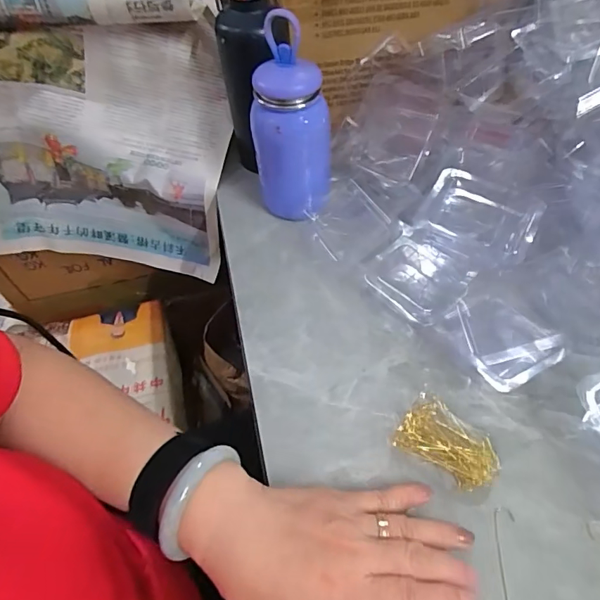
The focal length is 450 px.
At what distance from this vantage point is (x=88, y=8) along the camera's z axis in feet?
1.365

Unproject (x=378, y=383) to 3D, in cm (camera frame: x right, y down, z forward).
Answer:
(6.6, 6.8, 37.4)

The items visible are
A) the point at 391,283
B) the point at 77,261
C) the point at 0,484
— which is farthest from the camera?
the point at 77,261

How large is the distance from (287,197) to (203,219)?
0.458ft

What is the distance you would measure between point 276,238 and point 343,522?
11.14 inches

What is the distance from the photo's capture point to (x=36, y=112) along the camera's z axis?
1.693 ft

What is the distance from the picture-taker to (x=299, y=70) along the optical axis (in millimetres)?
377

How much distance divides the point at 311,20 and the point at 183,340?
0.590m

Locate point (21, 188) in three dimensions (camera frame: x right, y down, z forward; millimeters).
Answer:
(-334, -137, 573)

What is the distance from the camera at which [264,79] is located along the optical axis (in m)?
0.377

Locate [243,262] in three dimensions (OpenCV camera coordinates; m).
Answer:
(-0.055, -0.038, 0.456)

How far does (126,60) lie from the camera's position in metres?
0.495

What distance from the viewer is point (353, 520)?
0.291 m

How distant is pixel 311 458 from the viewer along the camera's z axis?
1.133 ft

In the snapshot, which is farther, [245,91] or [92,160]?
[92,160]

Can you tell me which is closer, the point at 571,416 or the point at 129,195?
the point at 571,416

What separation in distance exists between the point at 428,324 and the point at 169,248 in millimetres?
371

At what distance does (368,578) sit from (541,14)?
48.8 centimetres

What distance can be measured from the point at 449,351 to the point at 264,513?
196mm

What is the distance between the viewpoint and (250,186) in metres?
0.537

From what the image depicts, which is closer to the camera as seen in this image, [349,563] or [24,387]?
[349,563]

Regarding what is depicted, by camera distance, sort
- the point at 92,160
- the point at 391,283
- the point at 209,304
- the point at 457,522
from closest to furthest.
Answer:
the point at 457,522 < the point at 391,283 < the point at 92,160 < the point at 209,304

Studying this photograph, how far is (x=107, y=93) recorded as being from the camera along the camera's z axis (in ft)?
1.702
